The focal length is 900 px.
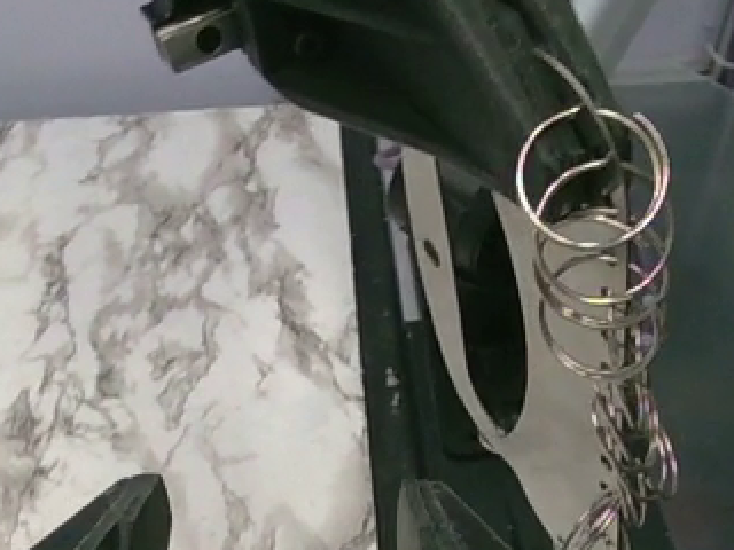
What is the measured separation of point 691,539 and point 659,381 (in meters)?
0.108

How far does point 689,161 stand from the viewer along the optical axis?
0.701 m

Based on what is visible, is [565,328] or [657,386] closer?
[565,328]

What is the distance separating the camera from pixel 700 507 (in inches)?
18.83

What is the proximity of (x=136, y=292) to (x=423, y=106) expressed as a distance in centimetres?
46.1

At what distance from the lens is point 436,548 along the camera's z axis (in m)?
0.111

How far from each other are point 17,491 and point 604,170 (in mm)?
430

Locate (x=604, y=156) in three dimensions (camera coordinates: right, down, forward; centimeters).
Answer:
(3.8, -1.9, 15.2)

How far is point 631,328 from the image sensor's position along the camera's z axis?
0.522ft

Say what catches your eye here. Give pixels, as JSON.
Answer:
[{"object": "keyring", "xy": [602, 264]}]

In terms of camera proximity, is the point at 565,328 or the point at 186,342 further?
the point at 186,342

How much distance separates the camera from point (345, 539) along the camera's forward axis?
1.526ft

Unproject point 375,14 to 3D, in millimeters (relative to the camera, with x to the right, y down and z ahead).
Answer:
(1, -46, 167)

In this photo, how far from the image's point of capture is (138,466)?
49.8 cm

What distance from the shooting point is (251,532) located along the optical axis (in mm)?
467

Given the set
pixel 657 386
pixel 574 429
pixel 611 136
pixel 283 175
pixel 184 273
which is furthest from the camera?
pixel 283 175

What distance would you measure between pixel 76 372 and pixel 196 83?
0.310m

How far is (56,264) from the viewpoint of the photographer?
62.2 centimetres
